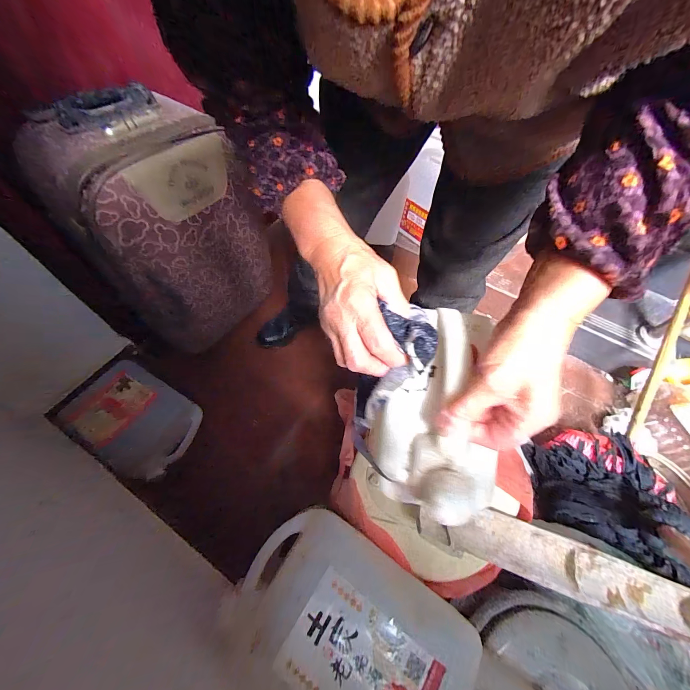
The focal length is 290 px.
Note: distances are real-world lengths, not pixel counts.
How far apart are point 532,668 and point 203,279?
2.847 feet

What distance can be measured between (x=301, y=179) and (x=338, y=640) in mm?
469

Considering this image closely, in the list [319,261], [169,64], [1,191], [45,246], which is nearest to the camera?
[319,261]

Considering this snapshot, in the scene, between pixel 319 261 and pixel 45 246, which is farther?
pixel 45 246

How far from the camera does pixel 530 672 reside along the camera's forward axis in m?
0.41

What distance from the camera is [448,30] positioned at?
0.521 ft

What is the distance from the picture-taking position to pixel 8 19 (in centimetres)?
45.7

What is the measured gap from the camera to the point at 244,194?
2.131 ft

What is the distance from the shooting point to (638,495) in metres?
0.61

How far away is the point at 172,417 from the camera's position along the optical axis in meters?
0.71

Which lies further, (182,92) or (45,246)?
(182,92)

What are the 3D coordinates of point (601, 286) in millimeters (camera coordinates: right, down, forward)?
(173, -40, 197)

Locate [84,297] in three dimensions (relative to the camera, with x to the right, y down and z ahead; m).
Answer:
(-0.564, -0.102, 0.634)

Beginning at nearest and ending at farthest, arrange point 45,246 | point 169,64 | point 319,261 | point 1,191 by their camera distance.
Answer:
point 319,261
point 1,191
point 45,246
point 169,64

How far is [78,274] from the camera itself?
0.61 metres

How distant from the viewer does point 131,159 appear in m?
0.47

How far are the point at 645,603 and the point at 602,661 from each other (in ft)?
0.38

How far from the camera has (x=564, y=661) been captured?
16.22 inches

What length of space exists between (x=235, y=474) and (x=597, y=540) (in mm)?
805

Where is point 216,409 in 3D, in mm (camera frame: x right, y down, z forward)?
(-357, 179, 811)

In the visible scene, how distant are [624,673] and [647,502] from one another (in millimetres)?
312

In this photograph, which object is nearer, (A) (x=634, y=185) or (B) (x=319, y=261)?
(A) (x=634, y=185)

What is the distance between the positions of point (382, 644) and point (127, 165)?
28.53 inches
